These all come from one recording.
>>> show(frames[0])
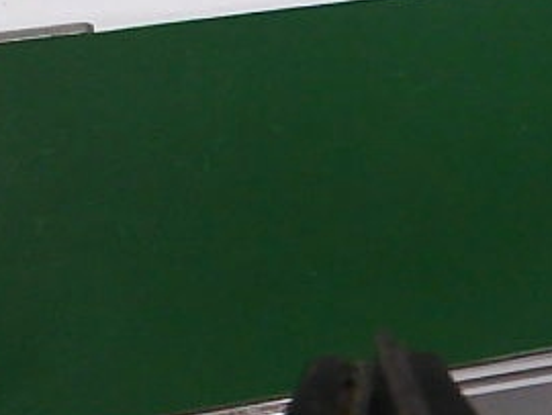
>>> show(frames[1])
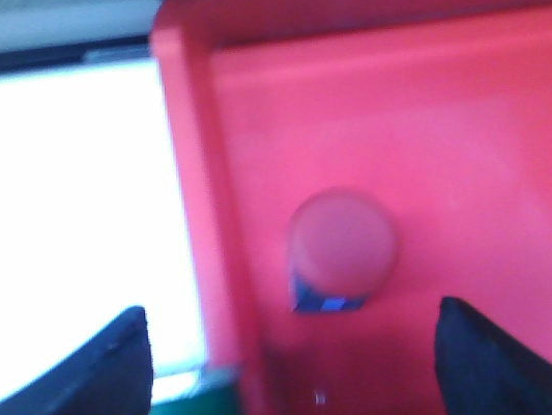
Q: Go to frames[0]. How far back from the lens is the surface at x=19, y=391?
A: 11.6 inches.
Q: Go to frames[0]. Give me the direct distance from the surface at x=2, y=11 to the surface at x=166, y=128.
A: 6.6 inches.
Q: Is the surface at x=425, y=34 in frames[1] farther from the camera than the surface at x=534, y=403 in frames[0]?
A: No.
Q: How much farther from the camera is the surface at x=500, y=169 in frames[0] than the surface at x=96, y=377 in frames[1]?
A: 9.5 inches.
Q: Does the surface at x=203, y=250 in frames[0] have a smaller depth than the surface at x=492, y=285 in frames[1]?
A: No.
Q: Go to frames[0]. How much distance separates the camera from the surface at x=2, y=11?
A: 18.6 inches.
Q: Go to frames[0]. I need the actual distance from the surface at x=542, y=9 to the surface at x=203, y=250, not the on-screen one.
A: 6.2 inches.
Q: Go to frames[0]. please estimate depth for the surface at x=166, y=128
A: 13.5 inches.
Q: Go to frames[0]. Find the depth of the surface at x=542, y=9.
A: 14.3 inches.
